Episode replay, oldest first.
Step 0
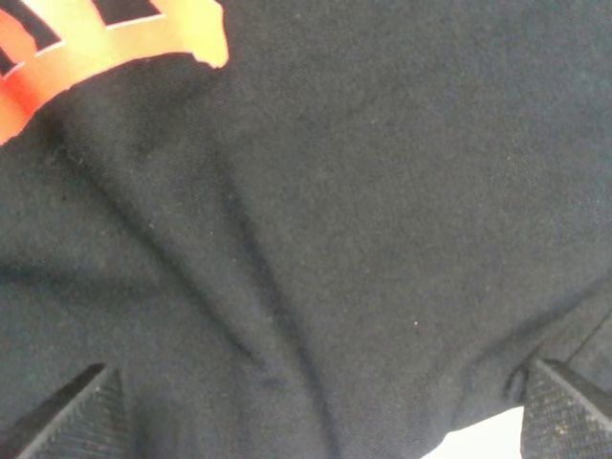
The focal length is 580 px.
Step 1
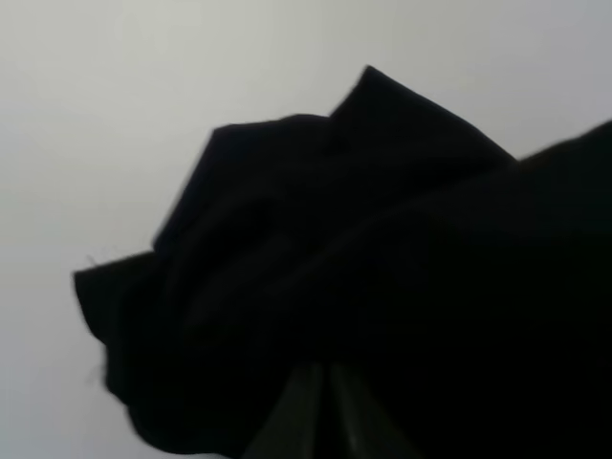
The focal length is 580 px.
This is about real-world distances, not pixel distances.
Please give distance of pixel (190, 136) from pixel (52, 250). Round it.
8 cm
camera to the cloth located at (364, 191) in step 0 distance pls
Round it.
15 cm
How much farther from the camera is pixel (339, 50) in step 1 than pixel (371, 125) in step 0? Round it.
9 cm
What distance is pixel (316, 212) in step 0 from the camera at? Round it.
15 cm
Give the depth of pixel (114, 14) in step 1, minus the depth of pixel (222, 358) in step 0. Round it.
11 cm
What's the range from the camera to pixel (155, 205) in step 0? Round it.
14 cm
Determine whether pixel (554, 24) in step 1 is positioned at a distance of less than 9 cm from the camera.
No
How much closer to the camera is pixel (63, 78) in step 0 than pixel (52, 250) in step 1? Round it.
12 cm
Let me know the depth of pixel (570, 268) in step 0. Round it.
16 cm
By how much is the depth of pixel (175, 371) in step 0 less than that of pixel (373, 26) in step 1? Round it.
8 cm
